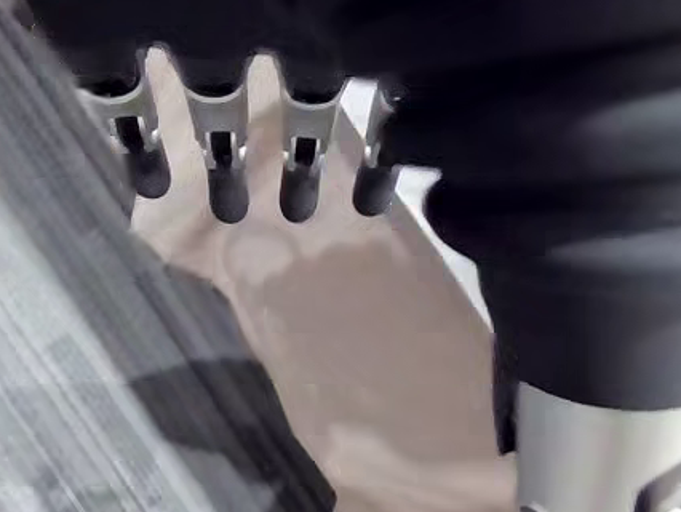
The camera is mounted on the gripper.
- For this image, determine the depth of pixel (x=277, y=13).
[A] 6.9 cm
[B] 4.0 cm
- A
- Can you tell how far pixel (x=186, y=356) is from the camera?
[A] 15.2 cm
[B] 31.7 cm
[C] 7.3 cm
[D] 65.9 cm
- D
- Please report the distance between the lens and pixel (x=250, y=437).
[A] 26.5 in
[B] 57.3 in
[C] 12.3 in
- A
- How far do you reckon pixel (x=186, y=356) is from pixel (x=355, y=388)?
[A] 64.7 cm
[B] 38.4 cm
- B
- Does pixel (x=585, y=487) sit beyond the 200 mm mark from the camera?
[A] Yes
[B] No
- B
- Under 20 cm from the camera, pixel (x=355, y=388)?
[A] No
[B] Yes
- A
